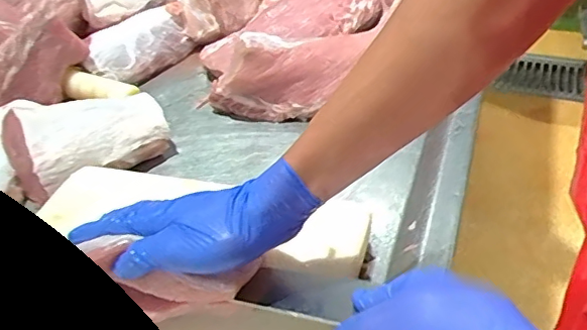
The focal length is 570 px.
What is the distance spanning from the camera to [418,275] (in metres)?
0.34

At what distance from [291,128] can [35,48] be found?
31.5 centimetres

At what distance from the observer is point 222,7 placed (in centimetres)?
80.0

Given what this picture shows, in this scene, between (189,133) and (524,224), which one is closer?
(189,133)

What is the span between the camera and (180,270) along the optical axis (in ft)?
1.22

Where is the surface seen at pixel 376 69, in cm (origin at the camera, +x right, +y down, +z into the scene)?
(5.0, -5.8, 34.0)

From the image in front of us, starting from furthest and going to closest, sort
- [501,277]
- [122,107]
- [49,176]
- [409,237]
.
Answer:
[501,277]
[122,107]
[49,176]
[409,237]

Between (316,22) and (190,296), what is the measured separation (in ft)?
1.53

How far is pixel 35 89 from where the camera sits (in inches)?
26.53

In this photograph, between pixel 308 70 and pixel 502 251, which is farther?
pixel 502 251

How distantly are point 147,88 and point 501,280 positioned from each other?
1058 mm

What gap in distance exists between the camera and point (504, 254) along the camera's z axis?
4.797ft

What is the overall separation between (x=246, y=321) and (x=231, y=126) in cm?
31.1

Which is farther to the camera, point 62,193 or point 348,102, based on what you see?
point 62,193

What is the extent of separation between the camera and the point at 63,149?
22.22 inches

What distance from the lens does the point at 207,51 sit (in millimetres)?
740

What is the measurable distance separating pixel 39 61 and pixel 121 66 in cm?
10.5

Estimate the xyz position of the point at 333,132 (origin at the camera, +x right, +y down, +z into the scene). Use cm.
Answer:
(2.4, -2.0, 34.8)

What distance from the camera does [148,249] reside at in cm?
38.2

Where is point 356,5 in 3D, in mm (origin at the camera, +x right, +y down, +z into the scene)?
(86, -216, 767)

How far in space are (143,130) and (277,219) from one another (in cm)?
28.8

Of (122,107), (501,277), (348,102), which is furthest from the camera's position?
(501,277)

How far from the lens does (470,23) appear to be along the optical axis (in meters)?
0.32
